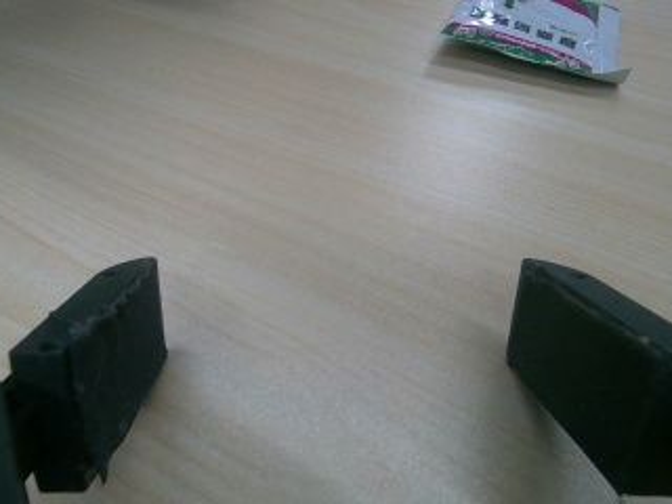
300 mm — is the point at (129, 30) closer than that to the camera? Yes or no?
Yes.
Guess how far the point at (559, 414) is from the lens. A rough figure will do. Answer in a sentence.
I'd say 79 mm.
How big is the depth gap between the point at (196, 141) and the point at (97, 313)? A rough figure will do. Tell me briefly.
Roughly 83 mm farther from the camera.
